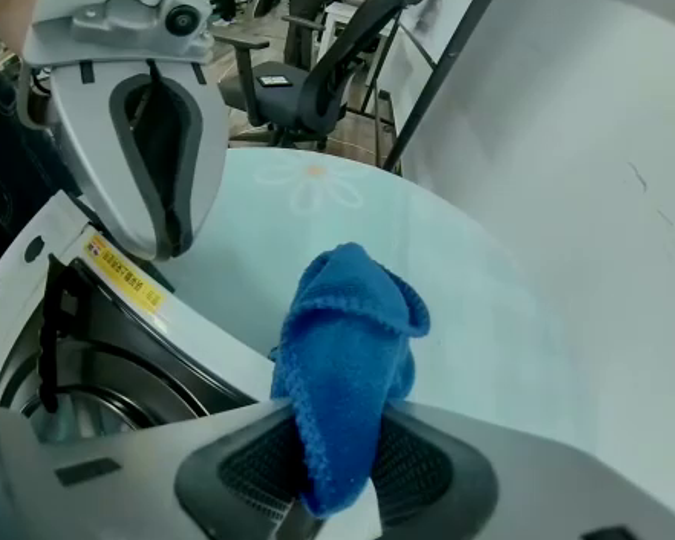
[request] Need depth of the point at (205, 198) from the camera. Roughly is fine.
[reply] The point at (205, 198) has a depth from the camera of 104 mm.
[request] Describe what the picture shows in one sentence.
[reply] A gripper holds a bunched-up blue cloth above a pale blue-green table, with a second gripper and a round-doored appliance opening to the left and an office chair in the background.
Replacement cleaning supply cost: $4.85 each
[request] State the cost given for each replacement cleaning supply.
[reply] $4.85
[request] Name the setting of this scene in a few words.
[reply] An indoor room with a table
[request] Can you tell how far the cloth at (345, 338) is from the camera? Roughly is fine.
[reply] The distance from the camera to the cloth at (345, 338) is 84 mm.
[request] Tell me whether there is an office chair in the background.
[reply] Yes, there is one.
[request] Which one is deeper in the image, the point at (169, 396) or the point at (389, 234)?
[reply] Depth comparison of the point at (389, 234) and the point at (169, 396): the farther is the point at (389, 234).
